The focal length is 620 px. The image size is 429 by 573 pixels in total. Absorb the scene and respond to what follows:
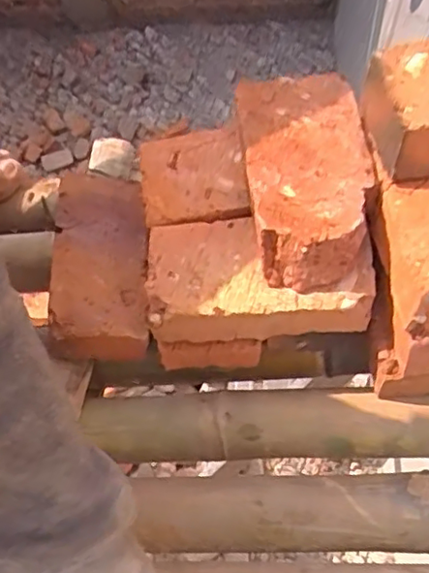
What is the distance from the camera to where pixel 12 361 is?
0.28 m

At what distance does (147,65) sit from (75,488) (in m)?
2.74

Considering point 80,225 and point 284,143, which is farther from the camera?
point 80,225

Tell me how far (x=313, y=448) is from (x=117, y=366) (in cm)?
17.6

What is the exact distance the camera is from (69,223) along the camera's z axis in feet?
1.66

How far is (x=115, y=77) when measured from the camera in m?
2.83

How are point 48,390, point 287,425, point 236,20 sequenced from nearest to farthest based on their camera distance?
point 48,390
point 287,425
point 236,20

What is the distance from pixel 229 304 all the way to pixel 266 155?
99 mm

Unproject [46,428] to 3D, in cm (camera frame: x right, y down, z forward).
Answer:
(-7.9, 6.6, 28.2)

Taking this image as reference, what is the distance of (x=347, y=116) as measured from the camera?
447 mm

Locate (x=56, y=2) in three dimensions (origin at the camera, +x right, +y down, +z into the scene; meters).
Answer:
(-0.605, -1.044, 2.572)

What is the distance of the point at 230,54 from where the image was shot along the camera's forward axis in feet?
9.19

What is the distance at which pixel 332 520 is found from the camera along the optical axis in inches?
17.26

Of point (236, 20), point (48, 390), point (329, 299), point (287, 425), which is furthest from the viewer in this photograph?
point (236, 20)

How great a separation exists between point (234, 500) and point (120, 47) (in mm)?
2653

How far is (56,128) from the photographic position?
9.105 feet

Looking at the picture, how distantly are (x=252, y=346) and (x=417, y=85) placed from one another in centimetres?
19.5

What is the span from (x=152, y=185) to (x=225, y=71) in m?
2.51

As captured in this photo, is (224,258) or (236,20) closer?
(224,258)

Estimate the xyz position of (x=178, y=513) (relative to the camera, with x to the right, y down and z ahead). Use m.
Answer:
(-0.027, 0.170, 0.445)

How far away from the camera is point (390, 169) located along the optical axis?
41.8cm

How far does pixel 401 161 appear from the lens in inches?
16.07

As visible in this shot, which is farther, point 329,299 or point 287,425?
point 287,425
